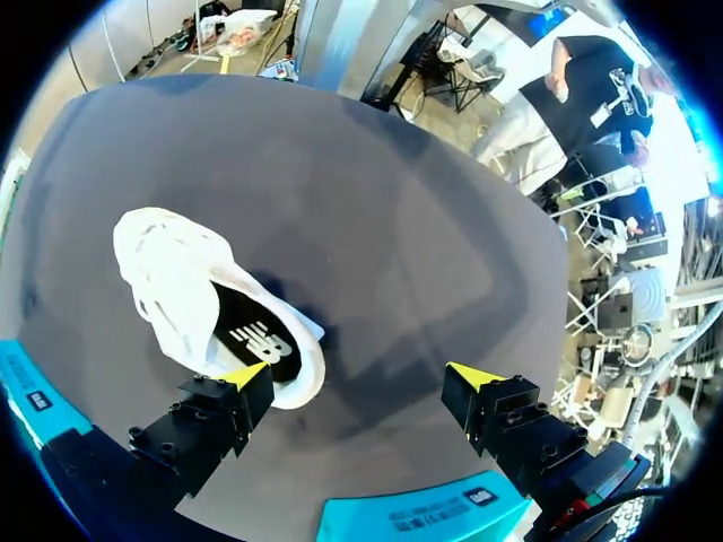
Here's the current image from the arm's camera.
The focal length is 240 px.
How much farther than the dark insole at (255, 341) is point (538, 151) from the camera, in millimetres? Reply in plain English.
Taking the dark insole at (255, 341) as the reference, point (538, 151) is farther away by 664 millimetres.
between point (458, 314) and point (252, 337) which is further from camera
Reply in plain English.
Depth comparison of point (458, 314) and point (252, 337): the farther is point (458, 314).
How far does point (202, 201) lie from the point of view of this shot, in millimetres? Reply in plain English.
Measured from the camera, point (202, 201) is 244 millimetres away.
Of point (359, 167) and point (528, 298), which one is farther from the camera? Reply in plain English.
Between point (528, 298) and point (359, 167), the greater distance from the camera belongs to point (528, 298).
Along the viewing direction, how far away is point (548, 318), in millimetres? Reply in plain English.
Measured from the camera, point (548, 318) is 435 millimetres away.
